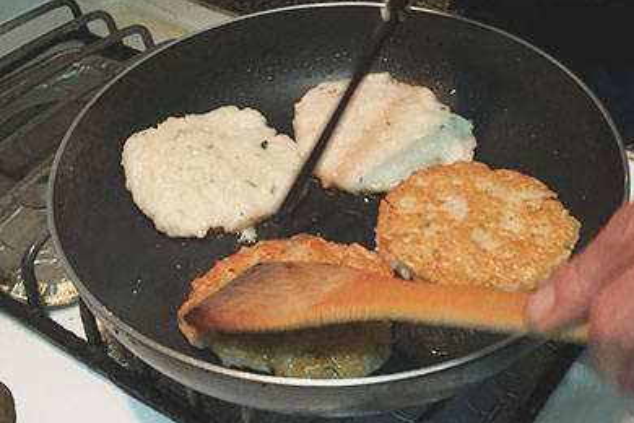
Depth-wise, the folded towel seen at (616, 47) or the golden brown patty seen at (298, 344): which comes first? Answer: golden brown patty
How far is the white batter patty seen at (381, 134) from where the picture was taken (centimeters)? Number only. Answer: 69.8
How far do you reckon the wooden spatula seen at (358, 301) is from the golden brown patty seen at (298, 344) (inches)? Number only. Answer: 2.5
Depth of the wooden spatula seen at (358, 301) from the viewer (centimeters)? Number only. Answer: 52.9
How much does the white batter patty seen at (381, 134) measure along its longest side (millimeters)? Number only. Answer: 94
